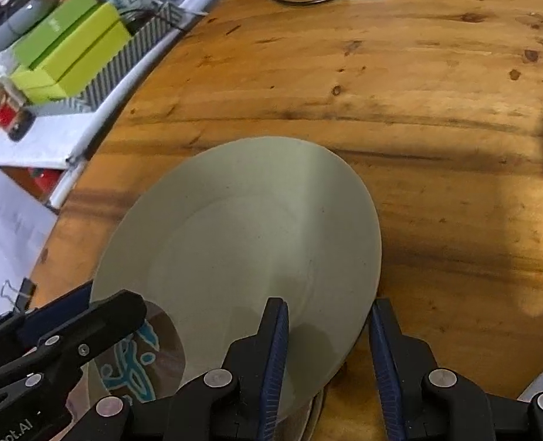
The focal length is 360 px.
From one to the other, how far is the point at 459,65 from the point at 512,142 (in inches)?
3.48

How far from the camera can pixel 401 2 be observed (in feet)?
1.025

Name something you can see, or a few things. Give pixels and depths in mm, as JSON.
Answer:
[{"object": "grey-green plate", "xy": [237, 240], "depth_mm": 169}]

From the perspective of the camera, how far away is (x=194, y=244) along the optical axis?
0.588 ft

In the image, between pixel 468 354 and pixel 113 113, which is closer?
pixel 468 354

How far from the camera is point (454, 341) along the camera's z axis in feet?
0.486

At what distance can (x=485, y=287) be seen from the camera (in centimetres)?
15.4

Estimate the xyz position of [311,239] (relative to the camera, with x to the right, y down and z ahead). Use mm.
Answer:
(16, 8, 148)

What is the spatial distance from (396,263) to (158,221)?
130mm

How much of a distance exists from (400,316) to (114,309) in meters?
0.136

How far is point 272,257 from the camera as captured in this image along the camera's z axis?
156 mm

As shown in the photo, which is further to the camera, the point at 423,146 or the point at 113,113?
the point at 113,113

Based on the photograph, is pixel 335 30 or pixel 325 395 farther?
pixel 335 30

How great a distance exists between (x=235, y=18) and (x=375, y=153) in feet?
1.082

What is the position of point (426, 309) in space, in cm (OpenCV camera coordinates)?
(7.5, 4.5, 16.2)

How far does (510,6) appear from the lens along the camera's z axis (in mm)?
253

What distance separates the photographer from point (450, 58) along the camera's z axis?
0.242 m

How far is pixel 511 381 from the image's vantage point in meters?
0.126
